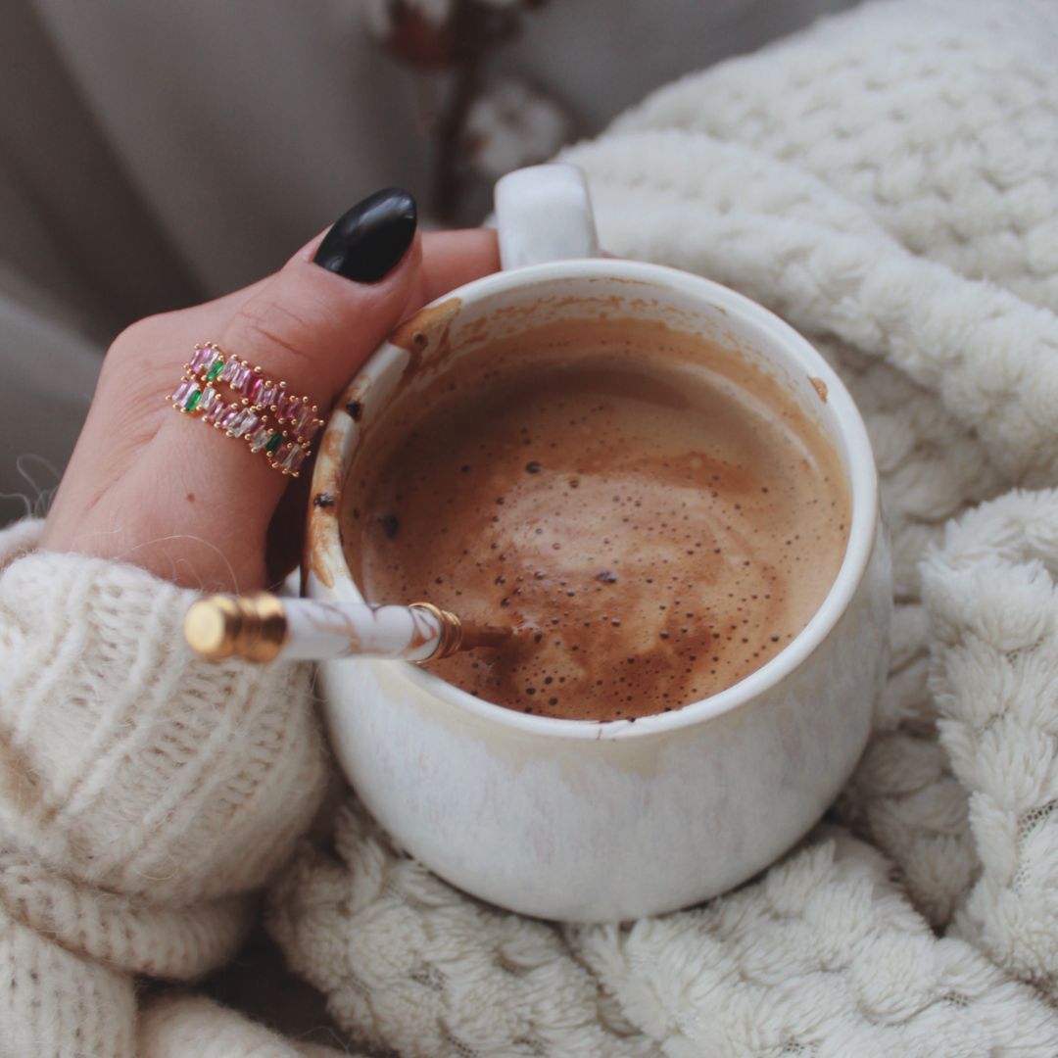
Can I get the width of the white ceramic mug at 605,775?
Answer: about 90 mm
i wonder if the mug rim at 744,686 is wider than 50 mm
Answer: yes
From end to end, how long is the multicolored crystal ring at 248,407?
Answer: about 26 mm
